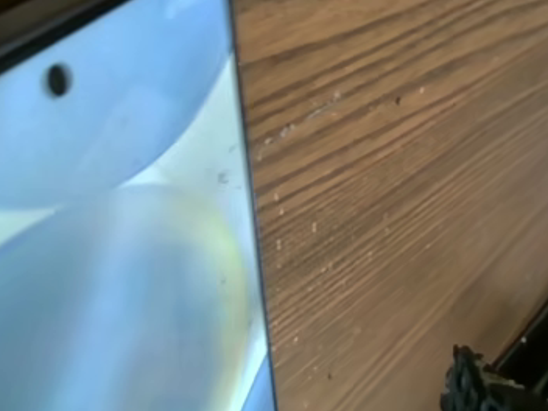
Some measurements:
Operator: In the hand cam, gripper up or down to aim squarely at the phone at pixel (13,321)?
Robot: up
Operator: What's the lateral misalignment of the phone at pixel (13,321) relative to the jaws? No need to be exact.
Robot: left: 3 cm
